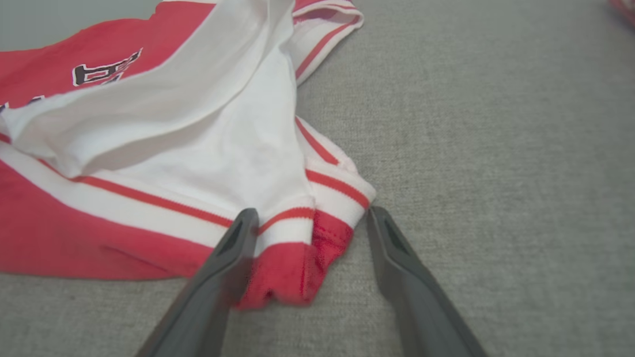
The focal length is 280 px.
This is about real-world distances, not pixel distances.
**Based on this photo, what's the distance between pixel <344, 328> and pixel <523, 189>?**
73 mm

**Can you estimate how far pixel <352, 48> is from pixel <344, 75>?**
27 mm

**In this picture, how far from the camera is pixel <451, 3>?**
183 mm

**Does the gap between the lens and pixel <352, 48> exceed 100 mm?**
yep

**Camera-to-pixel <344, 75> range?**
148 mm

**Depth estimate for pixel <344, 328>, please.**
78 mm

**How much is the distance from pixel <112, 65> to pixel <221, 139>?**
148 mm

